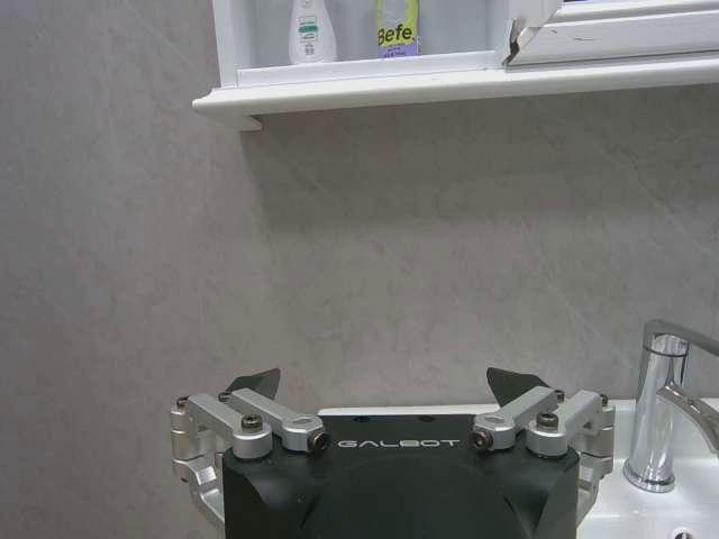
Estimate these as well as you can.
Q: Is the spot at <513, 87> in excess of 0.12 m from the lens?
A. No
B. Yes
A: B. Yes
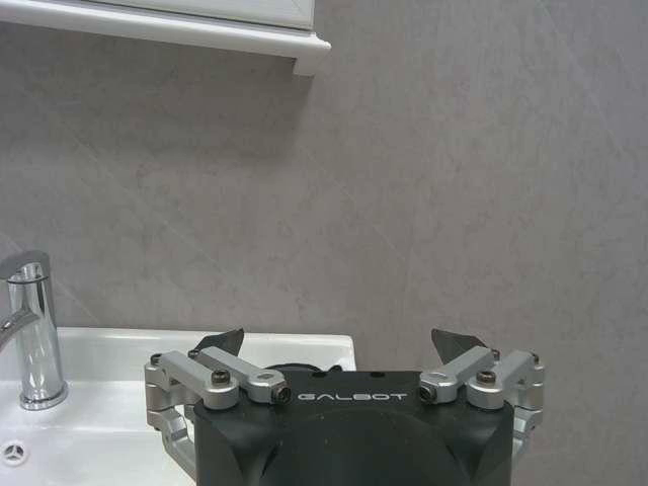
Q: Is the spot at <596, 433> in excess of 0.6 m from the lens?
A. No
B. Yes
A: B. Yes
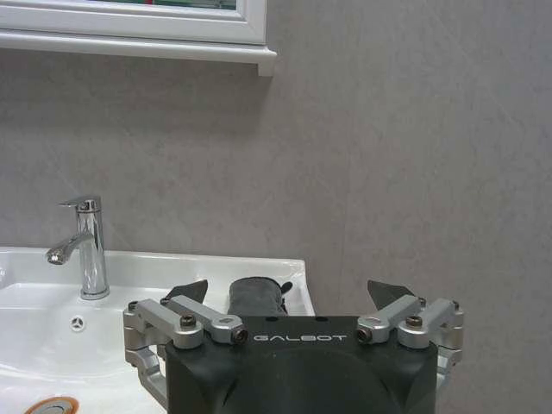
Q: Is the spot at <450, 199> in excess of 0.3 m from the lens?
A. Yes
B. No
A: A. Yes
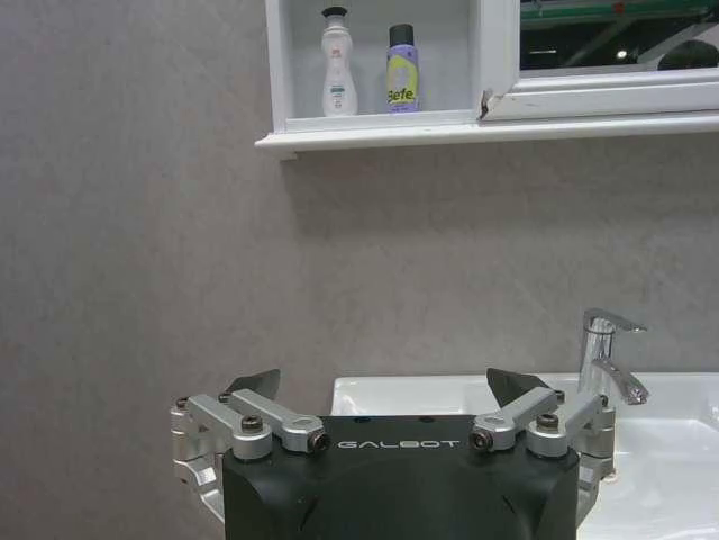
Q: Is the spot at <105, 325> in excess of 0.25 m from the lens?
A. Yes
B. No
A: A. Yes
